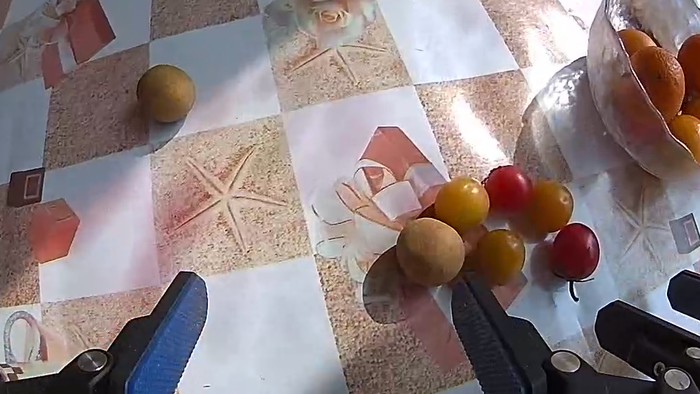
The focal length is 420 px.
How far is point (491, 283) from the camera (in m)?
0.15
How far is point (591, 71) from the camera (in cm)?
17.9
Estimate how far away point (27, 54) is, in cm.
21.0
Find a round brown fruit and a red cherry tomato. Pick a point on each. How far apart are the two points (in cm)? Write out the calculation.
Round brown fruit: pixel (431, 253), depth ≈ 14.1 cm
Red cherry tomato: pixel (509, 186), depth ≈ 15.5 cm
Gap across the image ≈ 4.3 cm
Depth gap = 15.5 - 14.1 = 1.4 cm
Straight-line distance = √(gap across the image² + depth gap²) = √(4.3² + 1.4²) = 4.5 cm
